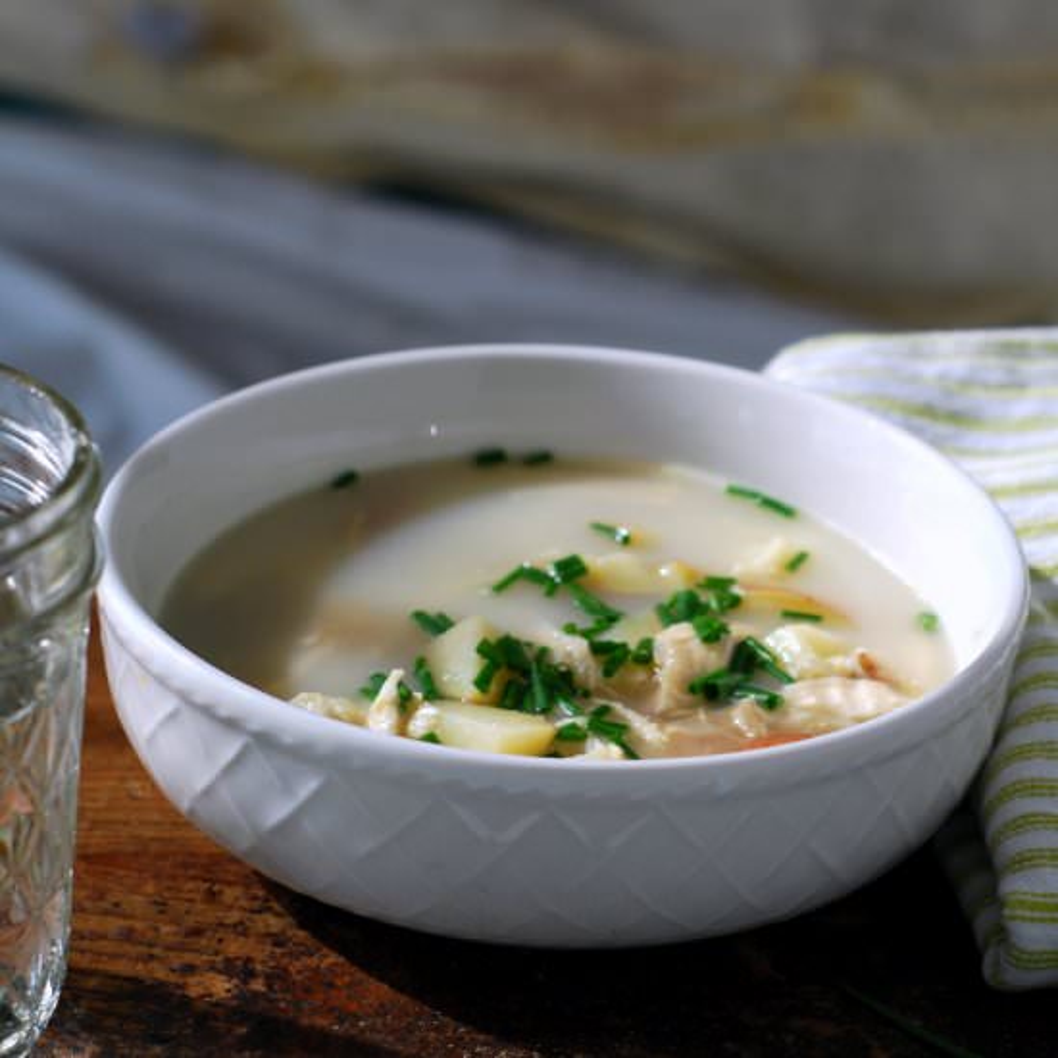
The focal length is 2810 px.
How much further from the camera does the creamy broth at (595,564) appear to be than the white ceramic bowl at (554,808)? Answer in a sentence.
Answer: The front-to-back separation from the white ceramic bowl at (554,808) back to the creamy broth at (595,564) is 4.5 in.
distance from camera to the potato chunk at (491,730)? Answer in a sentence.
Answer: The range from the camera to the potato chunk at (491,730) is 19.5 in.
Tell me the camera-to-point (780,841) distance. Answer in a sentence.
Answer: From the viewpoint of this photo, point (780,841) is 18.5 in away.
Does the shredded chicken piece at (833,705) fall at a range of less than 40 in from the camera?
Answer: yes
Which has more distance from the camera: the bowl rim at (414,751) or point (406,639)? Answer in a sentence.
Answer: From the camera's viewpoint, the farther of point (406,639) and the bowl rim at (414,751) is point (406,639).
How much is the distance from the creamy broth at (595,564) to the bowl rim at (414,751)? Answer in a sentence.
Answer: The 3D distance between the creamy broth at (595,564) and the bowl rim at (414,751) comes to 4.9 in.
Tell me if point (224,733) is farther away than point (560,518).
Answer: no
